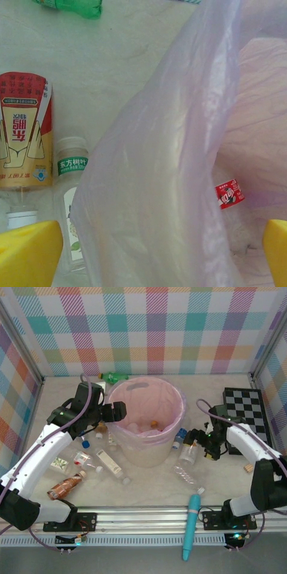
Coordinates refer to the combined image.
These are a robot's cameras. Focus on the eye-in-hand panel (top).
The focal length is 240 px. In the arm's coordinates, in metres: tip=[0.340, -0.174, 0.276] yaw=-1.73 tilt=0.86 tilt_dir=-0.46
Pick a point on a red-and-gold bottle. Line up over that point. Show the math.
Red-and-gold bottle: pixel (20, 141)
Where the gripper would land: (100, 232)
Offset right in the picture ≈ -0.102 m
Offset up in the picture ≈ 0.096 m
Picture right, in the arm's axes = (cos(yaw), sin(yaw)) = (cos(-1.73), sin(-1.73)) = (-0.159, -0.987)
Picture up, in the arm's axes = (-sin(yaw), cos(yaw)) = (0.987, -0.159)
Move = offset right × picture right + offset up × picture up = -0.102 × (-0.159, -0.987) + 0.096 × (0.987, -0.159) = (0.111, 0.085) m
New position = tip + move = (0.340, -0.174) + (0.111, 0.085) = (0.451, -0.089) m
Distance to move = √(0.111² + 0.085²) = 0.140 m
Lined up already (within 0.02 m)? 0.140 ≥ 0.02, so no
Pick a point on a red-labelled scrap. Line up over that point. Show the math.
Red-labelled scrap: pixel (229, 195)
Where the gripper would land: (100, 232)
Offset right in the picture ≈ 0.166 m
Offset up in the picture ≈ 0.049 m
Picture right, in the arm's axes = (cos(yaw), sin(yaw)) = (cos(-1.73), sin(-1.73)) = (-0.159, -0.987)
Picture up, in the arm's axes = (-sin(yaw), cos(yaw)) = (0.987, -0.159)
Move = offset right × picture right + offset up × picture up = 0.166 × (-0.159, -0.987) + 0.049 × (0.987, -0.159) = (0.022, -0.172) m
New position = tip + move = (0.340, -0.174) + (0.022, -0.172) = (0.362, -0.346) m
Distance to move = √(0.022² + (-0.172)²) = 0.173 m
Lined up already (within 0.02 m)? 0.173 ≥ 0.02, so no
